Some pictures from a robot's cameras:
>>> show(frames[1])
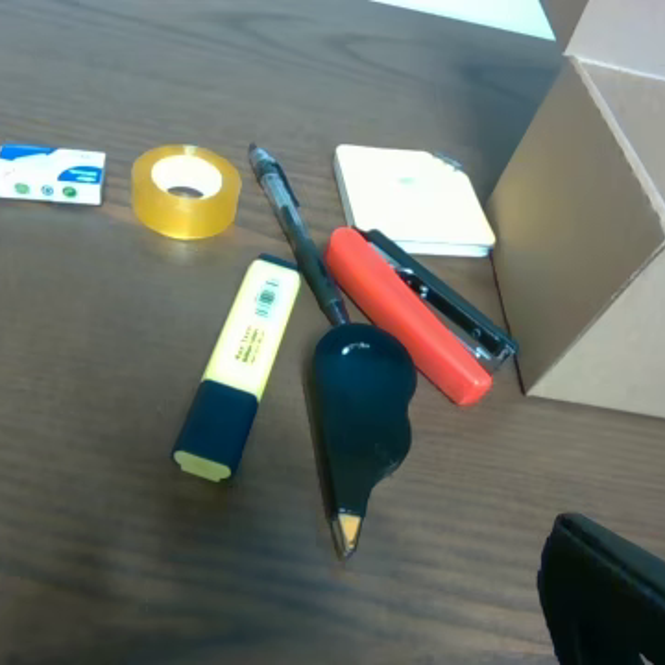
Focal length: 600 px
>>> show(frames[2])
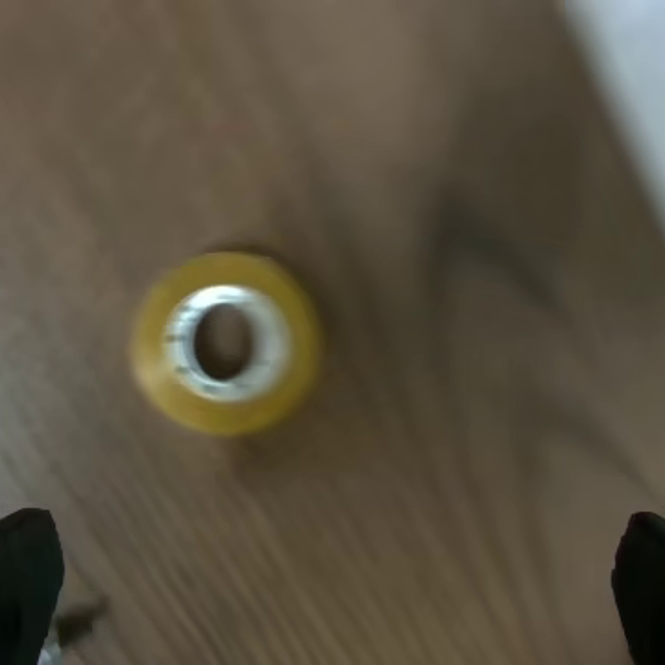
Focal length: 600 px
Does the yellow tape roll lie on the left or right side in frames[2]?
left

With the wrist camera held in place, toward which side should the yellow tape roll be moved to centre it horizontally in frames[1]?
right

